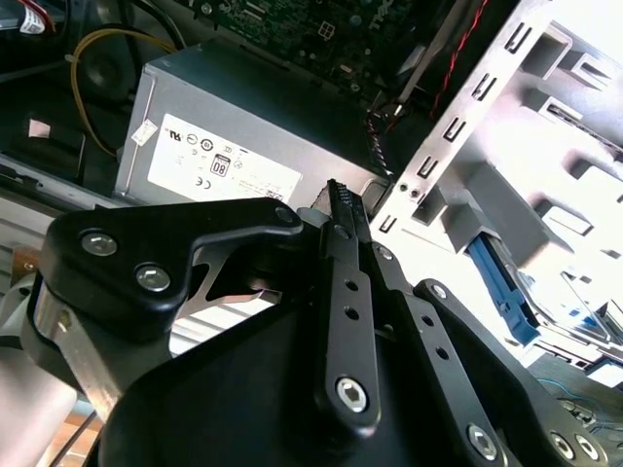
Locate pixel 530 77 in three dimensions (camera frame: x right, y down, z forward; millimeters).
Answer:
(185, -129, 321)

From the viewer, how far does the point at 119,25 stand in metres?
0.279

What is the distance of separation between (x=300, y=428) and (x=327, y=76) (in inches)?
11.88

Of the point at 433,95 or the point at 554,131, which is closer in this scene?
the point at 433,95

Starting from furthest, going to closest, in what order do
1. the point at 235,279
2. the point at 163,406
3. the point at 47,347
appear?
the point at 235,279, the point at 47,347, the point at 163,406

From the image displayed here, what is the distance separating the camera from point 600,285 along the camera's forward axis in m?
0.439

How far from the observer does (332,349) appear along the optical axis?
0.069 meters

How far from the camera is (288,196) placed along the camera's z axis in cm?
21.9

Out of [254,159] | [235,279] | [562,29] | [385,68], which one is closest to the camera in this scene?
[235,279]

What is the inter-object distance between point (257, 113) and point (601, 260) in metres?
0.423

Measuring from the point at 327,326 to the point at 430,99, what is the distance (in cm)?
15.2

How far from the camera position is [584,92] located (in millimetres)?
324

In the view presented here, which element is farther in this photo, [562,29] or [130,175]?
[562,29]

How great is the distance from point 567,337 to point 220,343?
0.290 metres

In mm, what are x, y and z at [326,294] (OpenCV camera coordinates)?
(4, 14, 85)

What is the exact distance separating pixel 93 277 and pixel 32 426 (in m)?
0.435

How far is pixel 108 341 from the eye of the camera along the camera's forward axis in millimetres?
68

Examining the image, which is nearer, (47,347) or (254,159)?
(47,347)

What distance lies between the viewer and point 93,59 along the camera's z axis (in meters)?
0.322

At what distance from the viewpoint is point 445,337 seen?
0.087 m

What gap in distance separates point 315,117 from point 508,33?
11.9cm

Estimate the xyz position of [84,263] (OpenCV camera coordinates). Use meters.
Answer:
(-0.041, 0.006, 0.069)

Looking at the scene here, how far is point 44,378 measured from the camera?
382 mm
